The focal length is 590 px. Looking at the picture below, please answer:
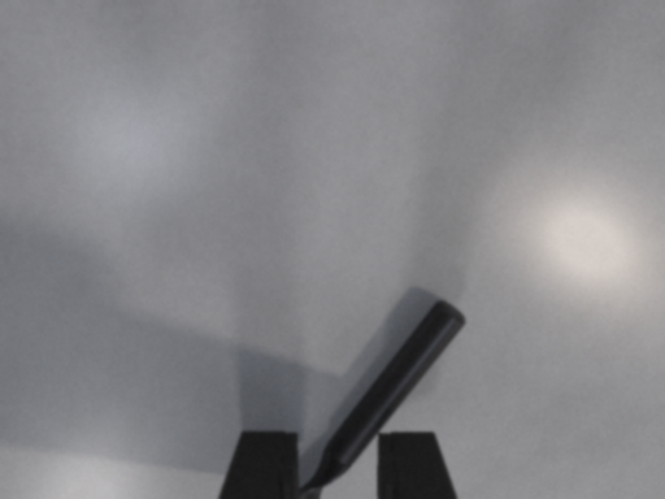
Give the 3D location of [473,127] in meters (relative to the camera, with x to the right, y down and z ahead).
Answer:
(0.024, -0.021, 0.100)

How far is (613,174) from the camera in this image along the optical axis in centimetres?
11.1

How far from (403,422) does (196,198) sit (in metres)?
0.07

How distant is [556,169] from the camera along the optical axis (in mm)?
107

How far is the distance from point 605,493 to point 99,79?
0.15 meters

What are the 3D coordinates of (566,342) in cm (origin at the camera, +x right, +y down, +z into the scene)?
(5.1, 2.0, 12.7)

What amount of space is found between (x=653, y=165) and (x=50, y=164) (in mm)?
106

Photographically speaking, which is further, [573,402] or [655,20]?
[573,402]

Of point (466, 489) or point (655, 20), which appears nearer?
point (655, 20)

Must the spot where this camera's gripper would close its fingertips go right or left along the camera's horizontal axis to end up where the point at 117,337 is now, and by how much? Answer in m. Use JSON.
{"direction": "left", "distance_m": 0.038}

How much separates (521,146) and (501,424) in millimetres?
65

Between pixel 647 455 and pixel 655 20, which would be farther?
pixel 647 455

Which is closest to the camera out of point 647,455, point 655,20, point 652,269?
point 655,20

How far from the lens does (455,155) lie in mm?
101

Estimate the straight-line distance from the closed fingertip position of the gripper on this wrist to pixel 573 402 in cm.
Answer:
5.8

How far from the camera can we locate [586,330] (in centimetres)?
12.7

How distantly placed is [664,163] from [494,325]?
1.77 inches

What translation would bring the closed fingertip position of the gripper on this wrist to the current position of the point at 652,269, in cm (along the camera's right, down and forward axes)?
(6.6, -3.8, 0.8)

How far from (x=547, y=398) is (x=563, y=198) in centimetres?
4.9

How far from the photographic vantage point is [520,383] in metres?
0.13

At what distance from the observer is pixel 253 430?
0.12 metres

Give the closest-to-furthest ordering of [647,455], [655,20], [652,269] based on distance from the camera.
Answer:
[655,20] < [652,269] < [647,455]

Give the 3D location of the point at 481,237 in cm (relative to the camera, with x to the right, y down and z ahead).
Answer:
(2.8, -0.2, 11.0)

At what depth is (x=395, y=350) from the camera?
0.381ft

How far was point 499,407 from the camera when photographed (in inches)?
5.14

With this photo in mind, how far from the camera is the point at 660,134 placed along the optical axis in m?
0.11
